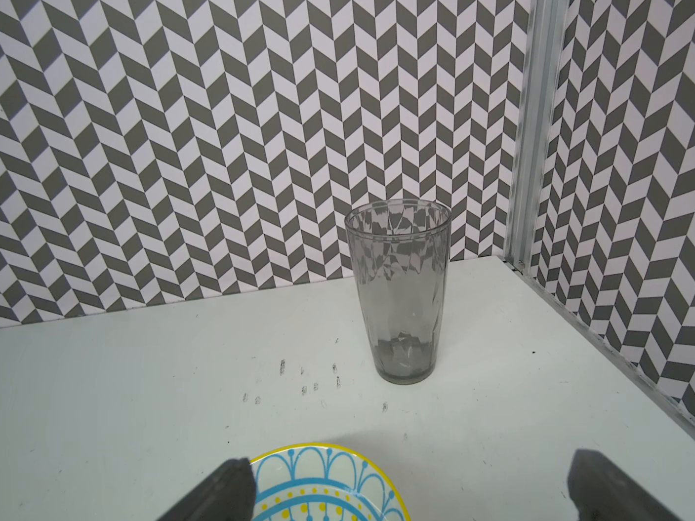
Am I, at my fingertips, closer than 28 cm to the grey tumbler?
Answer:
yep
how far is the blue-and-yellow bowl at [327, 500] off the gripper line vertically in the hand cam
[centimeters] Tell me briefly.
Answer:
10.2 cm down relative to the gripper axis.
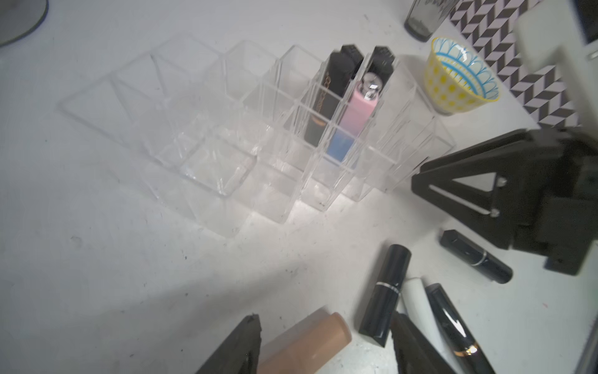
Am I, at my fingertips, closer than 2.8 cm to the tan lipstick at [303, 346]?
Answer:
nope
